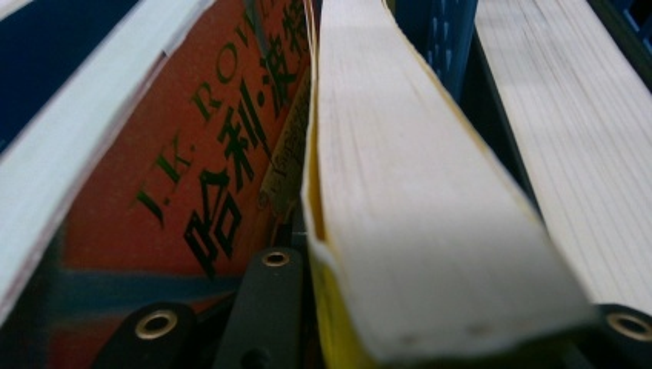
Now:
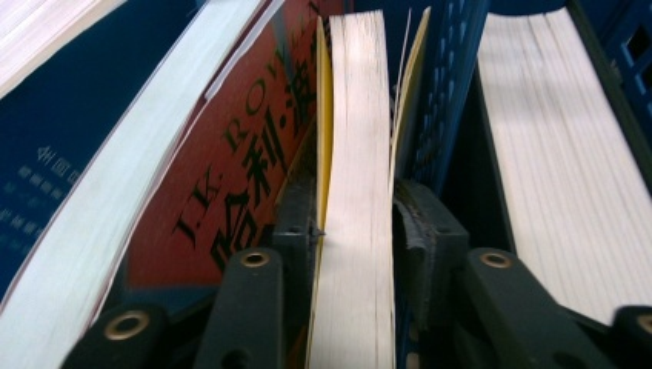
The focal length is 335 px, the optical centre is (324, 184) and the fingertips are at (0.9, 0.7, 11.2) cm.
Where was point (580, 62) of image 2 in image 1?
[587, 19]
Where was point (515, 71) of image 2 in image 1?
[517, 34]
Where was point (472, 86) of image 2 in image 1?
[473, 51]
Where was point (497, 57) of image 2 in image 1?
[496, 22]
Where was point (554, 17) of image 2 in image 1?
out of view
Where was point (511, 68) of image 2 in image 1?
[512, 31]
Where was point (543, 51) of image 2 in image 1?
[545, 13]
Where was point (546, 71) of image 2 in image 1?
[551, 32]
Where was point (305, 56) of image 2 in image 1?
[278, 30]
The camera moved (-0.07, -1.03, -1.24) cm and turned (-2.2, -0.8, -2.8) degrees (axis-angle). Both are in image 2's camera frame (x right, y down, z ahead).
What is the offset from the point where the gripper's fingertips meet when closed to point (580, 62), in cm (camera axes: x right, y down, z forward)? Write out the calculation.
Same point in image 1: (587, 19)
Lens distortion: small
With the camera's turn undone = (587, 19) rotated by (2.2, 0.8, 2.8) degrees = (608, 14)
Disparity in y = 14 - 62 = -48 px
Pixels from centre = 14 - 184 = -170 px
Depth = (focal length × move down - pixels from centre × move ahead) / disparity = (335 × (-1.03) - (-170) × (-1.24)) / (-48) = (-345.05 - 210.8) / (-48) = -555.85 / (-48) = 11.6 cm
Right of the camera ≈ 9.0 cm
Down from the camera ≈ -4.3 cm
Offset = (right, down, depth) - fingertips = (9.0, -4.3, 11.6) - (0.9, 0.7, 11.2) = (8.1, -5.0, 0.4) cm
Between the fingers? no
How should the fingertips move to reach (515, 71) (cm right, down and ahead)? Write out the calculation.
Same point in image 1: (517, 34)
Lens distortion: small
With the camera's turn undone = (517, 34) rotated by (2.2, 0.8, 2.8) degrees = (534, 27)
Disparity in y = 27 - 71 = -44 px
Pixels from centre = 27 - 184 = -157 px
Depth = (focal length × move down - pixels from centre × move ahead) / disparity = (335 × (-1.03) - (-157) × (-1.24)) / (-44) = (-345.05 - 194.68) / (-44) = -539.73 / (-44) = 12.3 cm
Right of the camera = (x - centre x) × depth / focal length = (515 - 324) × 12.3 / 335 = 7.0 cm
Down from the camera = (y - centre y) × depth / focal length = (71 - 184) × 12.3 / 335 = -4.1 cm
Offset = (right, down, depth) - fingertips = (7.0, -4.1, 12.3) - (0.9, 0.7, 11.2) = (6.1, -4.8, 1.1) cm
Between the fingers? no
